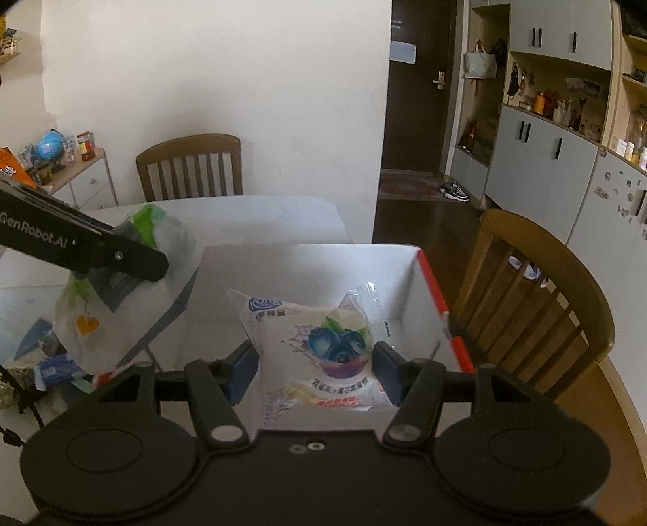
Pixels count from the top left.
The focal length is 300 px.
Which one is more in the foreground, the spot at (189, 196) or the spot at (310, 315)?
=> The spot at (310, 315).
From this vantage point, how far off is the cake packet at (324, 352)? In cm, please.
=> 13.3 centimeters.
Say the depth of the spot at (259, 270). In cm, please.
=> 30.7 centimeters.
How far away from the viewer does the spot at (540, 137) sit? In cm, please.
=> 137.8 centimeters.
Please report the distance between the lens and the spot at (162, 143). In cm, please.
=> 96.1 centimeters.
